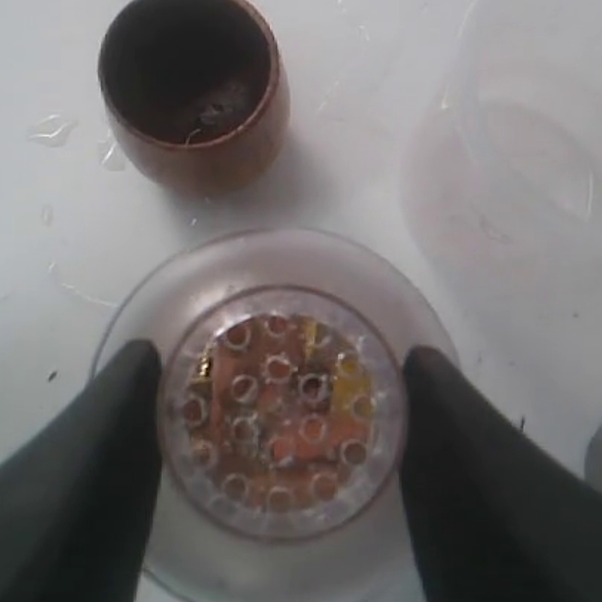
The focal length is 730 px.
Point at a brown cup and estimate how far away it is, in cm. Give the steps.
Position in the image: (163, 60)
Edges: (107, 111), (282, 67)
Size in the image = √((282 − 107)² + (111 − 67)²) = 180 px
Physical size ≈ 5.8 cm
Distance = focal length × physical size ÷ size in the image = 730 × 5.8 ÷ 180 = 23.5 cm
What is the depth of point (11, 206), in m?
0.305
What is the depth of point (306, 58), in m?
0.311
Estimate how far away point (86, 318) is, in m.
0.296
